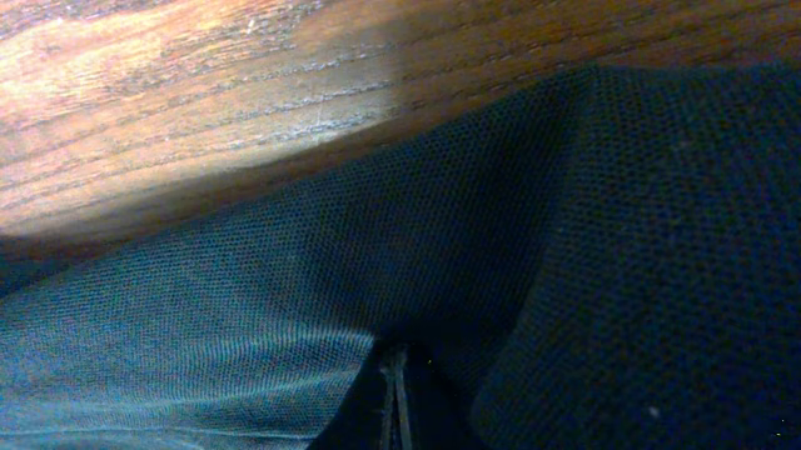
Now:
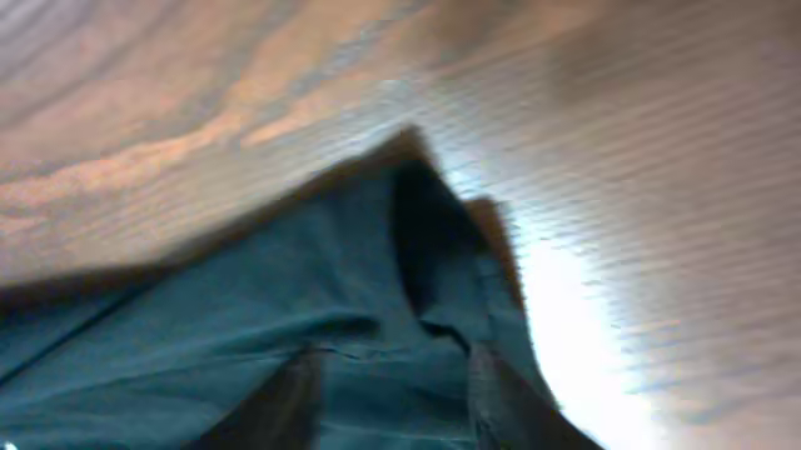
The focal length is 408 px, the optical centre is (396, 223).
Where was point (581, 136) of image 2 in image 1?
out of view
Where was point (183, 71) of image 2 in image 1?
out of view
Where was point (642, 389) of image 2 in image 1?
out of view
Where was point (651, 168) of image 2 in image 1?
out of view
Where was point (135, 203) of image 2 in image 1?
[51, 151]
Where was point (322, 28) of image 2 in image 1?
out of view
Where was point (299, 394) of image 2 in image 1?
on the gripper
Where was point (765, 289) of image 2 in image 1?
out of view
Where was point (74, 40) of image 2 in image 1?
out of view
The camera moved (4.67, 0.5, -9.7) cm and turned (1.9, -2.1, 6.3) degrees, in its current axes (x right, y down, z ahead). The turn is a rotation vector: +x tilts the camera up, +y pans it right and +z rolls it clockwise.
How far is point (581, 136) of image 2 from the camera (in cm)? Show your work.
Same point in image 1: out of view, so can't triangulate
Depth by eye ≈ 13.6 cm
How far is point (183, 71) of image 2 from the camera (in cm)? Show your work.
Same point in image 1: out of view, so can't triangulate
Depth by eye ≈ 15.9 cm
